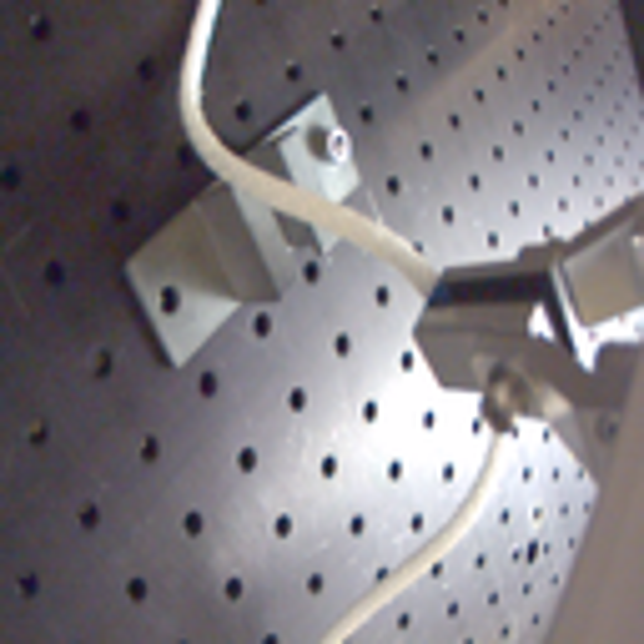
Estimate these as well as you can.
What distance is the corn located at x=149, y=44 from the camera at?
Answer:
I don't see any corn in this image.
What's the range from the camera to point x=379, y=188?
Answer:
Roughly 21.0 centimetres from the viewpoint.
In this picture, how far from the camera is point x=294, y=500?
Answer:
It's roughly 18.8 centimetres from the lens.
